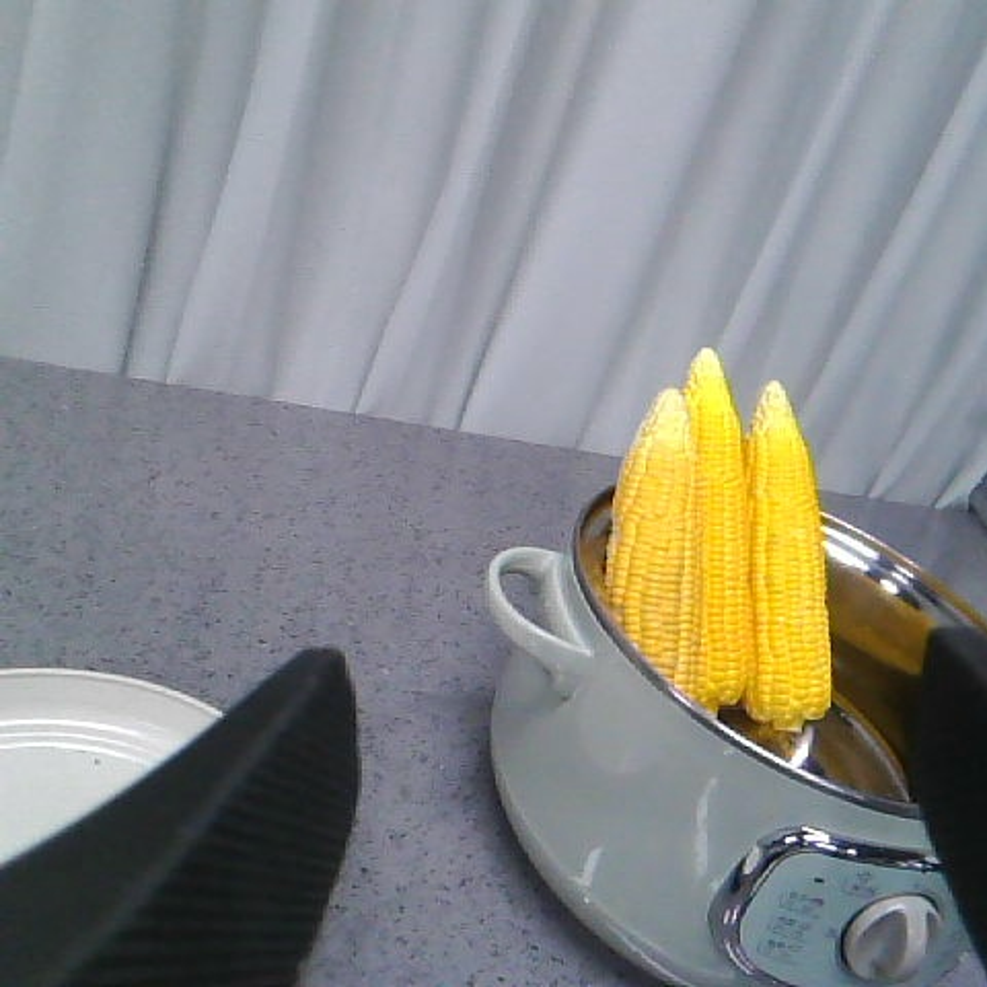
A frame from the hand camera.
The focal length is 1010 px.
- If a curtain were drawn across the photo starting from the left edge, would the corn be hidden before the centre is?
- no
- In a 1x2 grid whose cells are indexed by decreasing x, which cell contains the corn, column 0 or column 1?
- column 0
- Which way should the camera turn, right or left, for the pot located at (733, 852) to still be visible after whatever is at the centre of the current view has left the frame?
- right
